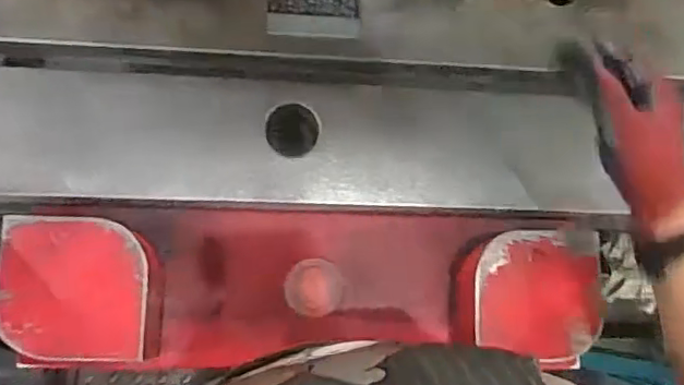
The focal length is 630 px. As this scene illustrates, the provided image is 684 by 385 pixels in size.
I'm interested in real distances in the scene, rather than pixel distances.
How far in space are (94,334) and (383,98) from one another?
330mm

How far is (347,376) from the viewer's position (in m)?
0.329

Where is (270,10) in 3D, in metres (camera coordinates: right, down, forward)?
(-0.066, -0.169, 0.600)

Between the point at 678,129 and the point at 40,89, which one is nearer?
the point at 678,129

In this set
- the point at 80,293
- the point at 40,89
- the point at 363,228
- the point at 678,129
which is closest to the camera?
the point at 678,129

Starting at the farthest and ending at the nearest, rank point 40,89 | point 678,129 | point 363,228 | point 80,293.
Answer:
point 363,228 → point 40,89 → point 80,293 → point 678,129

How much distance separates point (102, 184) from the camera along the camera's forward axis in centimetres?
59.8

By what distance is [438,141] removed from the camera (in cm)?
62.1

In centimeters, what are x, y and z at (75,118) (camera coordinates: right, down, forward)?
(-24.2, -6.7, 59.1)

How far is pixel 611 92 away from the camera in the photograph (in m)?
0.452

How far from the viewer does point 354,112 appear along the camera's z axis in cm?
60.9

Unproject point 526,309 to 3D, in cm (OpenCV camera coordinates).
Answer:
(17.1, 10.8, 57.7)

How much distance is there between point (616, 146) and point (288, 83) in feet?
0.964

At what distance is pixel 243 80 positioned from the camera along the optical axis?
0.594 m

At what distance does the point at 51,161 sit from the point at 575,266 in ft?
1.595

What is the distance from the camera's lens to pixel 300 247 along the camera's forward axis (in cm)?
65.3

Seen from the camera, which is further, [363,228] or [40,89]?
[363,228]

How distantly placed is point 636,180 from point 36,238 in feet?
1.584

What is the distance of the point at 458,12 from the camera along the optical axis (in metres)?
0.632

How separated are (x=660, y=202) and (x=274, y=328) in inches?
15.11

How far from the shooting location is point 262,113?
59.8 cm

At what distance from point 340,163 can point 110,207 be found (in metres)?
0.220

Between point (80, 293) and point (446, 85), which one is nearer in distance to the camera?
point (80, 293)
